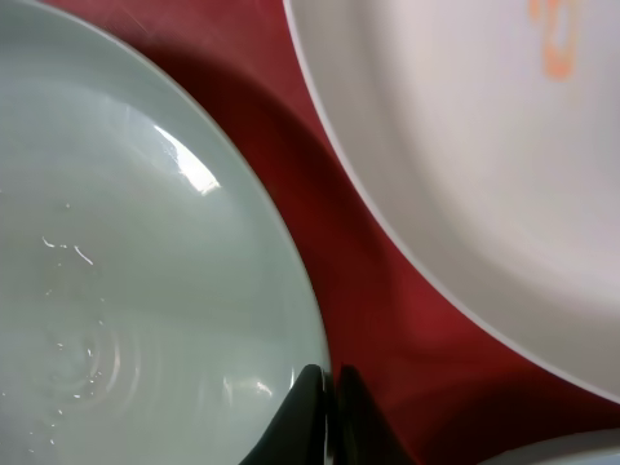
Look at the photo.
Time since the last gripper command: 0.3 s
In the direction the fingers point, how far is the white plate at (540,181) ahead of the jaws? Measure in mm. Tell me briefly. Around 16 millimeters forward.
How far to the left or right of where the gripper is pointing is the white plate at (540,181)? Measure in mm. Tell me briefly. Approximately 46 millimeters right.
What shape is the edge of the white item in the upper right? Its edge is a smooth, rounded curve.
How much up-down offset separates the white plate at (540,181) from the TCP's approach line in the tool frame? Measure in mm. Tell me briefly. Target offset 43 millimeters up.
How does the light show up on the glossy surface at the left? As a bright white reflection
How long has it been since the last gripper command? 0.3 s
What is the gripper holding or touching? The dark gripper tips are at the rim of the pale greenish-grey dish and seem to be touching or gripping it.
